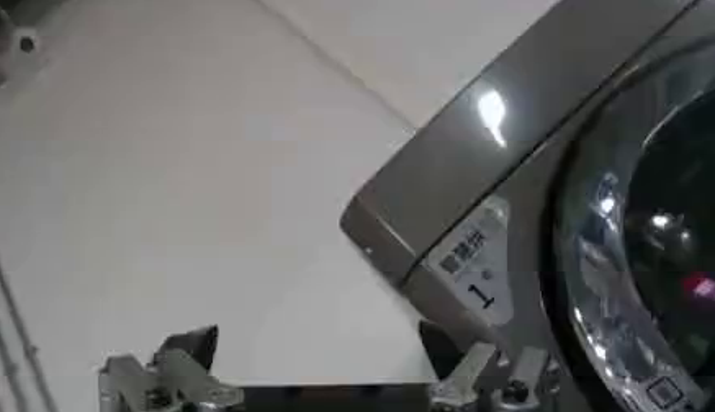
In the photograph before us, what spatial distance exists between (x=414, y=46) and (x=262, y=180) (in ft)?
2.161

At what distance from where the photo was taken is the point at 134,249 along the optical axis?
169.5cm

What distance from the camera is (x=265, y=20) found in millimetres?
2039

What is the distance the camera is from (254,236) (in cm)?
160.3

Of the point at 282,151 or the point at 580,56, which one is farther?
the point at 282,151

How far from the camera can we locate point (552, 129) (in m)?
0.706

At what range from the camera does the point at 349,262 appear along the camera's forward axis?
148.2 cm

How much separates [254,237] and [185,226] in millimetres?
257

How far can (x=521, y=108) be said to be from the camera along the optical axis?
73.1 centimetres

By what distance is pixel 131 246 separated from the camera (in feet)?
5.599

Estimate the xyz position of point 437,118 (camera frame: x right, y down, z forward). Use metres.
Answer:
(0.105, -0.118, 0.744)

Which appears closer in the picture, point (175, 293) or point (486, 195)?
point (486, 195)

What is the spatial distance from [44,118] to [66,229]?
24.48 inches

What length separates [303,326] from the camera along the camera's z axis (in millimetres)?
1427

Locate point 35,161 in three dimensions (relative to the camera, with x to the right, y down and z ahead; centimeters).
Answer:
(-129.5, -18.1, 203.0)

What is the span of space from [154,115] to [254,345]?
1.017 metres

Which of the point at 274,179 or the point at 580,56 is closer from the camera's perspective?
the point at 580,56

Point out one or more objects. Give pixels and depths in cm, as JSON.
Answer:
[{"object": "door", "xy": [707, 183], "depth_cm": 69.2}]
